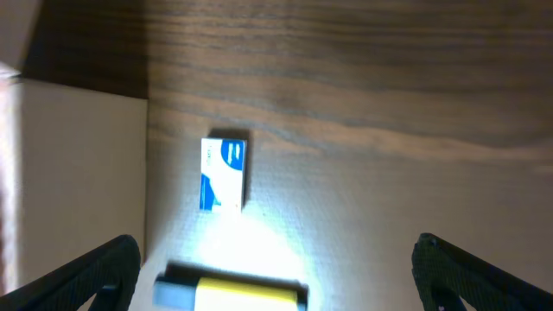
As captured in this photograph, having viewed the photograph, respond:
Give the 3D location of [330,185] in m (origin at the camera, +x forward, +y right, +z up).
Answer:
(0.200, 0.040, -0.022)

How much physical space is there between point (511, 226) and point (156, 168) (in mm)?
256

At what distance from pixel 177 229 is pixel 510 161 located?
24.0cm

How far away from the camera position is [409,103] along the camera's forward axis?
0.187 metres

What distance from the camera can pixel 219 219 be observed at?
21.3 cm

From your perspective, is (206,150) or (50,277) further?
(206,150)

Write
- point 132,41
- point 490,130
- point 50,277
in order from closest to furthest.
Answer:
1. point 50,277
2. point 490,130
3. point 132,41

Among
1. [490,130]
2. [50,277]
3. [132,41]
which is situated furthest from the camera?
[132,41]

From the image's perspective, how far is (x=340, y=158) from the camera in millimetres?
197

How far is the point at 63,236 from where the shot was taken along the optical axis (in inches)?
5.79

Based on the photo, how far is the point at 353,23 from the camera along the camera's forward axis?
0.606ft

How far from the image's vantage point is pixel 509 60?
176 mm

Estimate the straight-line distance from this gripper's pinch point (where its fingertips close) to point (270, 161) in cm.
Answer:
11.2

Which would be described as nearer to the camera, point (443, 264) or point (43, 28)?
point (443, 264)

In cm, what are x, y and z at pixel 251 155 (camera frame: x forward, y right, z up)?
(20.4, -1.6, -0.1)

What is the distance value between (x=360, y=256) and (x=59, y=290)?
0.185 meters

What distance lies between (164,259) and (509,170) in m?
0.257

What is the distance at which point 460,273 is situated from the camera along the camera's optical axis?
2.83 inches

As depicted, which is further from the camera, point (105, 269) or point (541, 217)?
point (541, 217)

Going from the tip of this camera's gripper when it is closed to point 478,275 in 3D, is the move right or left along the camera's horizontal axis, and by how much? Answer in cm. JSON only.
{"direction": "right", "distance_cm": 4.9}

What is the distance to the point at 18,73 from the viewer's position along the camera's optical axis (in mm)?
115

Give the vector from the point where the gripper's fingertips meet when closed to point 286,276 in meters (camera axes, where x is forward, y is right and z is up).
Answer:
(0.118, 0.010, -0.058)

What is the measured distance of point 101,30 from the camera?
0.206 metres

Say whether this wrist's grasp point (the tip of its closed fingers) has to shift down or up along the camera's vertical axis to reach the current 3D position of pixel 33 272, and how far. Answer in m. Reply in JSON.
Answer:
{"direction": "down", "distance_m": 0.022}

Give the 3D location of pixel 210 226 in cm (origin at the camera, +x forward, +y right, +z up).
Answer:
(21.5, -4.9, -5.6)

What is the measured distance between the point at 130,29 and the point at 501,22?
24.9cm

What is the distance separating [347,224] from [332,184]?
3.1cm
